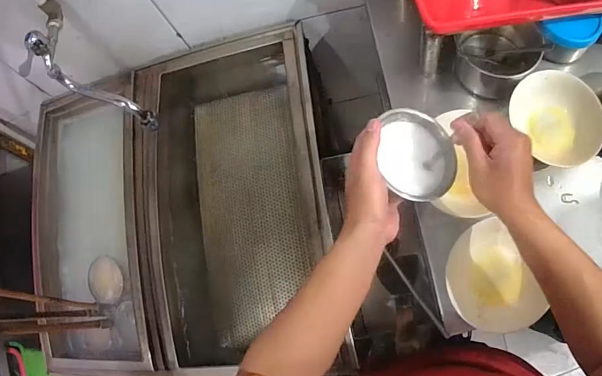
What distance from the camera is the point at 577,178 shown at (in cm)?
52.1

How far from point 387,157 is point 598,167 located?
362 mm

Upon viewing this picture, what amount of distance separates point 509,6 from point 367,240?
1.310 ft

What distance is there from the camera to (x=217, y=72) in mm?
799

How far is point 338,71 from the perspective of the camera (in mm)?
996

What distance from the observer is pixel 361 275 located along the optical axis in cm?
42.7

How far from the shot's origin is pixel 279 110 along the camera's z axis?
0.808 m

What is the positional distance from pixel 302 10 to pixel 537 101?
44.9 centimetres

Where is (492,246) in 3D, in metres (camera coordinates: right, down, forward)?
(0.260, 0.086, 0.518)

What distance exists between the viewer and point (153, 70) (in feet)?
2.452

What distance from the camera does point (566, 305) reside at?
13.62 inches

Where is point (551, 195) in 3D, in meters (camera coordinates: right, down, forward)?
(0.367, 0.019, 0.527)

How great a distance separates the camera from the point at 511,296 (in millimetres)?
507

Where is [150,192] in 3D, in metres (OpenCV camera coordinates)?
(-0.267, 0.013, 0.690)

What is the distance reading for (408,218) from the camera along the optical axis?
725mm
